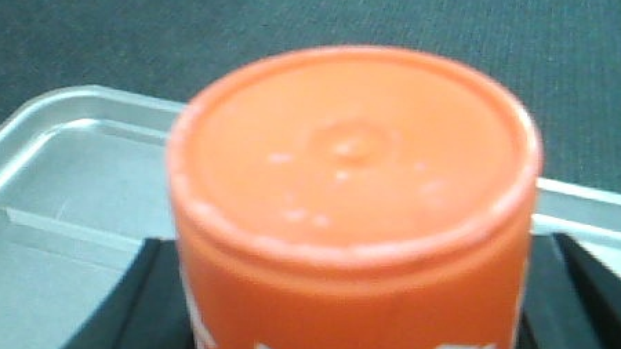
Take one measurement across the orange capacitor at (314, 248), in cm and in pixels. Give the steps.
Physical size ≈ 3.6 cm
Edge pixels: (180, 248), (527, 248)
Size in pixels = 527 − 180 = 347 px
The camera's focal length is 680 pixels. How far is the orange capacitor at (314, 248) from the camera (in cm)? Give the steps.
Distance from the camera = focal length × physical size ÷ size in pixels = 680 × 3.6 ÷ 347 = 7.1 cm
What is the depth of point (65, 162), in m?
0.189
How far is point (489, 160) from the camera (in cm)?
7.5
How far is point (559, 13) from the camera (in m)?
0.278
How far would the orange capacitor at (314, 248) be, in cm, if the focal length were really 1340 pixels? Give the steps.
Distance from the camera = focal length × physical size ÷ size in pixels = 1340 × 3.6 ÷ 347 = 13.9 cm
